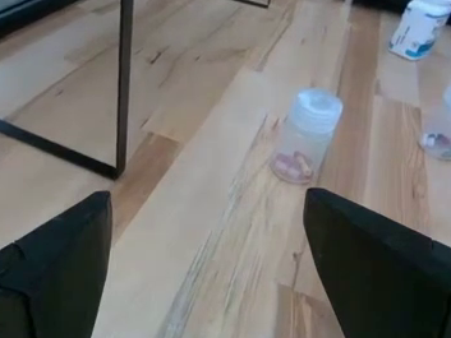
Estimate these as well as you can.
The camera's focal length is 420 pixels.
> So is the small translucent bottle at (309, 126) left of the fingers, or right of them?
Right.
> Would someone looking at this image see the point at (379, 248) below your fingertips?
Yes.
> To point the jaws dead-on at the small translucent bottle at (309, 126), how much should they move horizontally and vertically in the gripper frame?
8.0 centimeters to the right, then 3.0 centimeters down.
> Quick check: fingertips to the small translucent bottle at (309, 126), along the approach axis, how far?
15.8 centimeters.
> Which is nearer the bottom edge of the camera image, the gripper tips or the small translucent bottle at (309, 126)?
The gripper tips.
